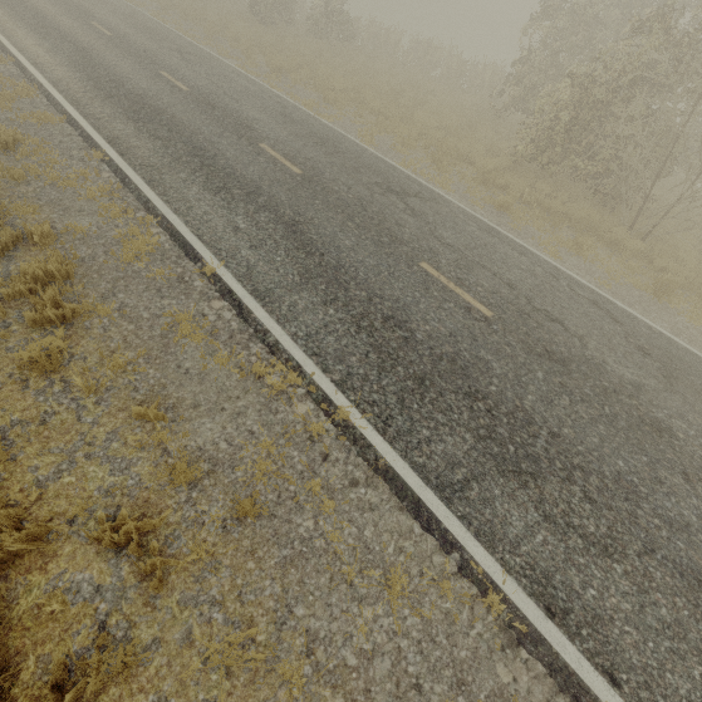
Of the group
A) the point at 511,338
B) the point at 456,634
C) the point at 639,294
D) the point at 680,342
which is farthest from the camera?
the point at 639,294

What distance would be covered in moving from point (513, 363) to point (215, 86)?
519 inches

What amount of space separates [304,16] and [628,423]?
33573 mm

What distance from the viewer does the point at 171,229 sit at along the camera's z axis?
7.30 metres

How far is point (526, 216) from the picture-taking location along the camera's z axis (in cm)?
1188

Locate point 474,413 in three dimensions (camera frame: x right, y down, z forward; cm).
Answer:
(173, 87, 585)

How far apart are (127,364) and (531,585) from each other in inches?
215

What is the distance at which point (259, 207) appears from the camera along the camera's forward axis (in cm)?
827

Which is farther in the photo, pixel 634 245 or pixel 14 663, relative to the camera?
pixel 634 245

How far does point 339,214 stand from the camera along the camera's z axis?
8821 mm

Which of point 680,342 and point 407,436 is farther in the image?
point 680,342

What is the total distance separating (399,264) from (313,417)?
3.97 metres

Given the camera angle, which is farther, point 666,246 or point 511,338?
point 666,246

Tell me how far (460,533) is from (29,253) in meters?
7.51

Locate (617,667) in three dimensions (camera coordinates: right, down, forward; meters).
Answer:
(2.56, 3.05, 4.18)

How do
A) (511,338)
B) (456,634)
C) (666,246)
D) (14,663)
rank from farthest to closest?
(666,246) → (511,338) → (456,634) → (14,663)

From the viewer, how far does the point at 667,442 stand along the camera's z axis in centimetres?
634

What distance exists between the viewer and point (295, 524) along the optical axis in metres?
4.45

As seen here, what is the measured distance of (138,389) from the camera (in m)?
5.04

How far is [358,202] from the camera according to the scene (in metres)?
9.41

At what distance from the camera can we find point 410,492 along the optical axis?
16.1 ft

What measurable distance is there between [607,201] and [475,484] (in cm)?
1243
